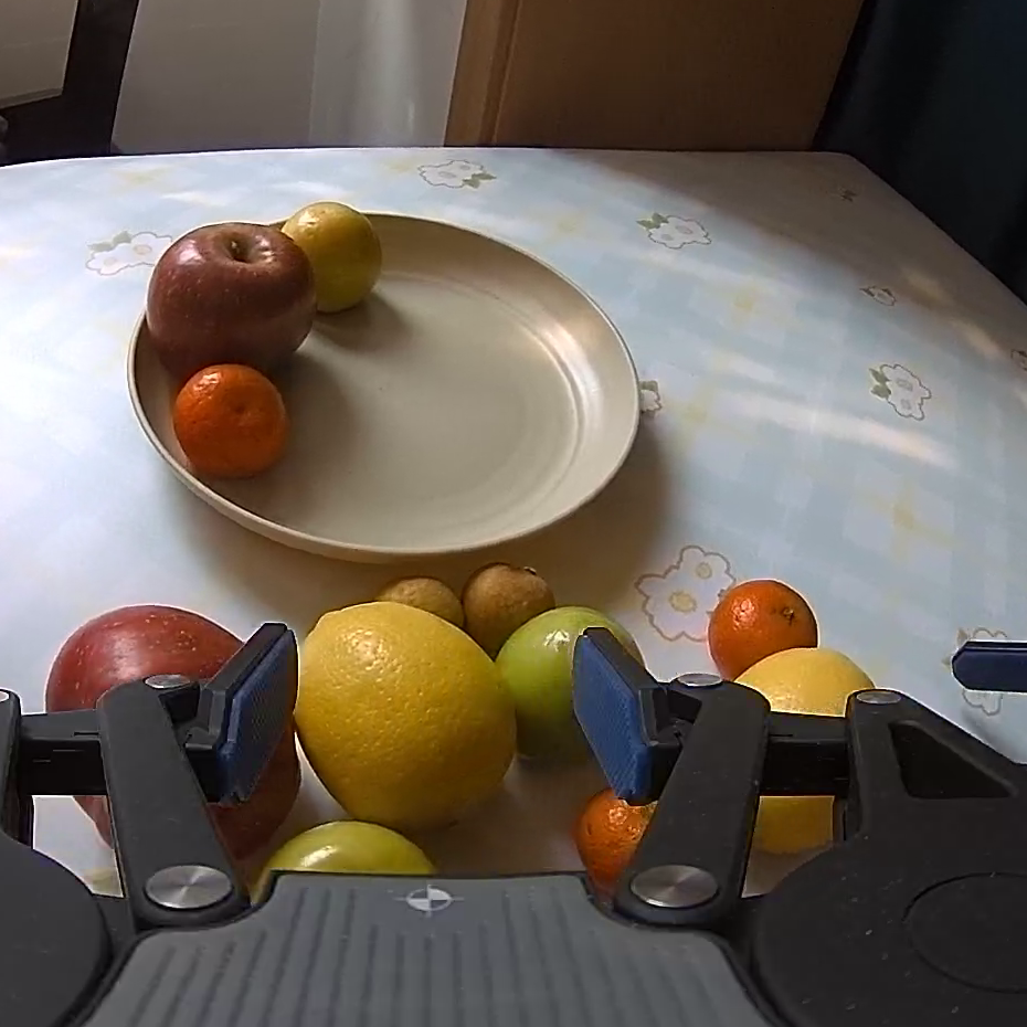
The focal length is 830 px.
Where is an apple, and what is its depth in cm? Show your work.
Position in the image: (234, 290)
Edge pixels: (145, 311), (315, 287)
Size in the image = sqrt((315 - 145)^2 + (311 - 287)^2) = 172 px
True size: about 6.3 cm
Depth = focal length * true size / size in the image = 830 * 6.3 / 172 = 30.4 cm
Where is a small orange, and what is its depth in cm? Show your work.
Position in the image: (228, 415)
Edge pixels: (172, 421), (286, 421)
Size in the image = 286 - 172 = 114 px
True size: about 3.9 cm
Depth = focal length * true size / size in the image = 830 * 3.9 / 114 = 28.4 cm
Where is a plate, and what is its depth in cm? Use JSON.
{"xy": [461, 411], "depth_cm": 32.6}
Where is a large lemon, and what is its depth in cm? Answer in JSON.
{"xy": [405, 710], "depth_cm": 18.7}
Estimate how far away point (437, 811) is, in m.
0.189
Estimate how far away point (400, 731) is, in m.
0.184
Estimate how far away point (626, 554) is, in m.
0.292
